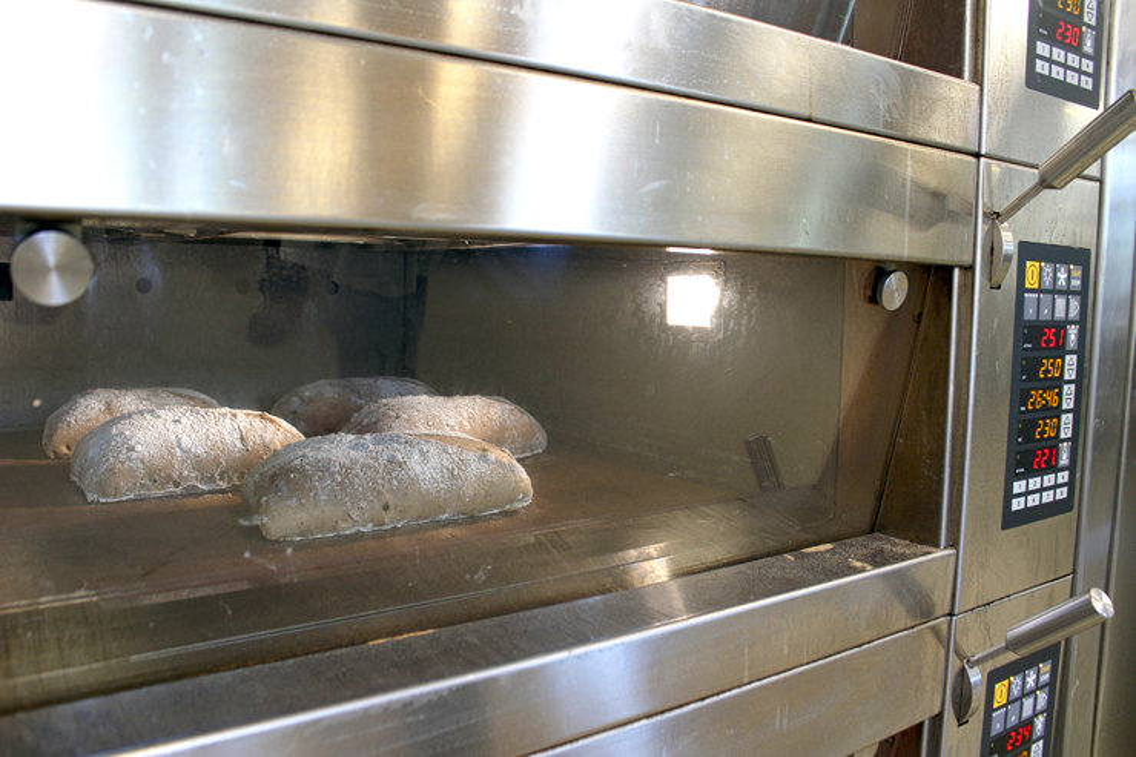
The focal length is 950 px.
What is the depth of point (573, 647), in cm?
60.9
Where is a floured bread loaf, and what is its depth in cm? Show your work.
Pixel: (379, 482)
Opposite edges: (241, 495), (524, 473)
Size in the image = sqrt((524 - 241)**2 + (495 - 473)**2) = 284 px
Physical size ~ 22.4 cm
Depth = focal length * physical size / size in the image = 950 * 22.4 / 284 = 74.9 cm
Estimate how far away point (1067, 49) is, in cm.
87.0
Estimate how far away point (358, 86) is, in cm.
52.1
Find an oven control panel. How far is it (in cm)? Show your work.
Pixel: (1046, 383)
Opposite edges: (1033, 521), (1055, 247)
Size in the image = sqrt((1055 - 1033)**2 + (521 - 247)**2) = 275 px
Physical size ~ 25.2 cm
Depth = focal length * physical size / size in the image = 950 * 25.2 / 275 = 87.1 cm
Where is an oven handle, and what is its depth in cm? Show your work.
Pixel: (1029, 644)
Opposite edges: (951, 696), (1104, 593)
Size in the image = sqrt((1104 - 951)**2 + (696 - 593)**2) = 184 px
Physical size ~ 14.6 cm
Depth = focal length * physical size / size in the image = 950 * 14.6 / 184 = 75.4 cm
